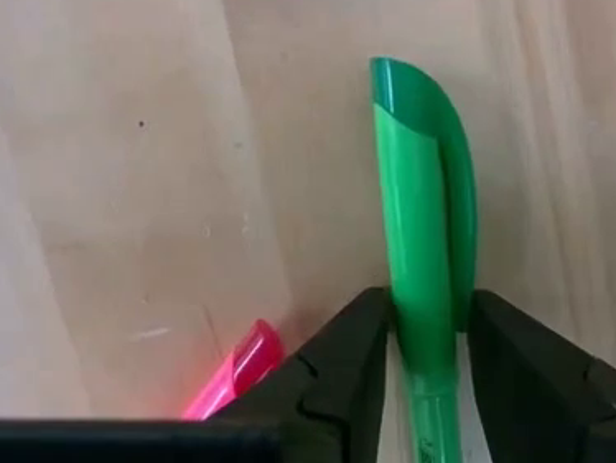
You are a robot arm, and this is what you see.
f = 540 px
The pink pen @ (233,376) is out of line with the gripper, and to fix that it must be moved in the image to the right.
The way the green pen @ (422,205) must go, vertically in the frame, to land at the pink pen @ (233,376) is down.
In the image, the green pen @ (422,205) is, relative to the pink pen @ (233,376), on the right.
